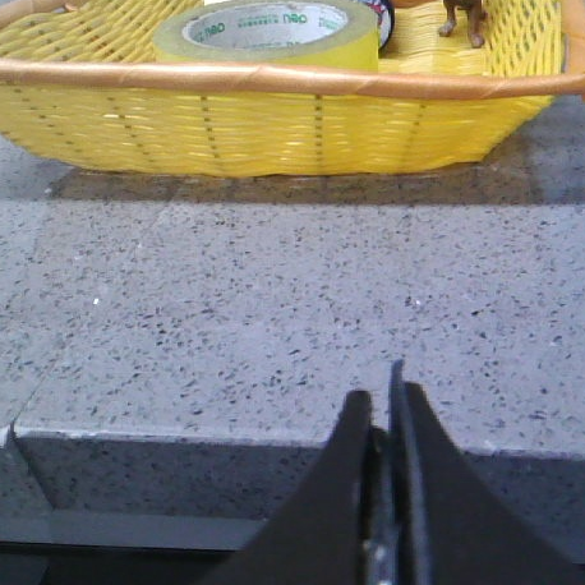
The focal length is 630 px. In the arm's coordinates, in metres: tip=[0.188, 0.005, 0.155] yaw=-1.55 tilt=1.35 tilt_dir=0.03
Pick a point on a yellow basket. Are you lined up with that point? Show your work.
Yellow basket: pixel (288, 119)
Where the gripper would land if lowered straight down: (401, 583)
Offset right in the picture ≈ -0.040 m
Offset up in the picture ≈ 0.176 m
Picture right, in the arm's axes = (cos(yaw), sin(yaw)) = (cos(-1.55), sin(-1.55)) = (0.021, -1.000)
Picture up, in the arm's axes = (-sin(yaw), cos(yaw)) = (1.000, 0.021)
Move = offset right * picture right + offset up * picture up = -0.040 * (0.021, -1.000) + 0.176 * (1.000, 0.021) = (0.175, 0.044) m
New position = tip + move = (0.188, 0.005) + (0.175, 0.044) = (0.363, 0.049) m
Length of the move = sqrt(0.175^2 + 0.044^2) = 0.180 m
Lined up (within 0.02 m)? 0.180 >= 0.02, so no
